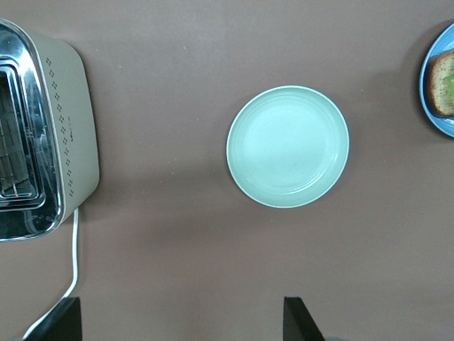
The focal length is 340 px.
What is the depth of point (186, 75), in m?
0.54
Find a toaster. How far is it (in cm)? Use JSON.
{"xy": [19, 77], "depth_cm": 36.3}
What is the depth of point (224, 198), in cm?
59.1
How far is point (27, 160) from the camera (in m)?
0.39
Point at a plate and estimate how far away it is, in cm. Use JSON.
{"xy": [287, 146], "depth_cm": 56.8}
